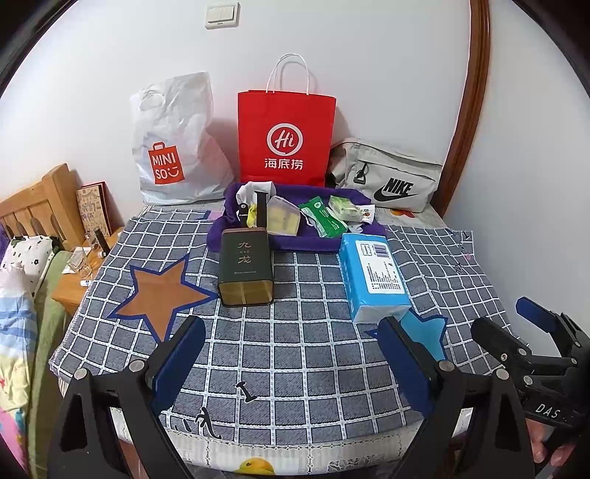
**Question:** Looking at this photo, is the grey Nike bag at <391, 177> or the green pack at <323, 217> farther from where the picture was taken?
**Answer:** grey Nike bag

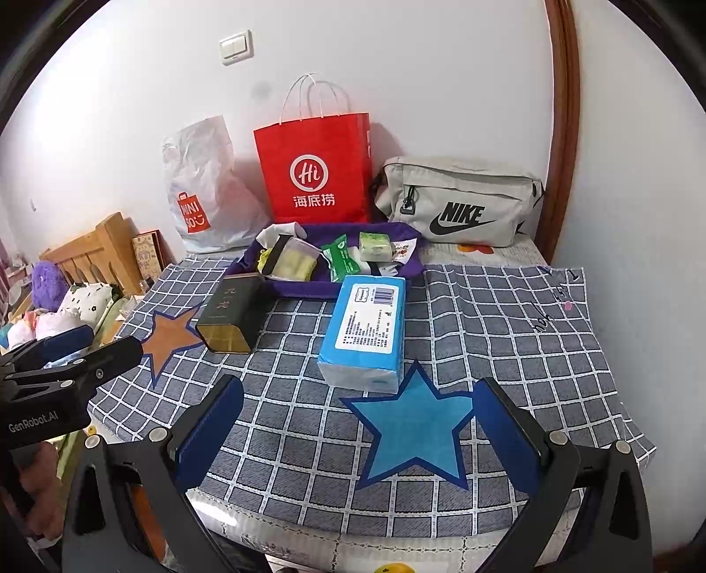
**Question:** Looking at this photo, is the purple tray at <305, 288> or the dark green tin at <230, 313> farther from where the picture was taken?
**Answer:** purple tray

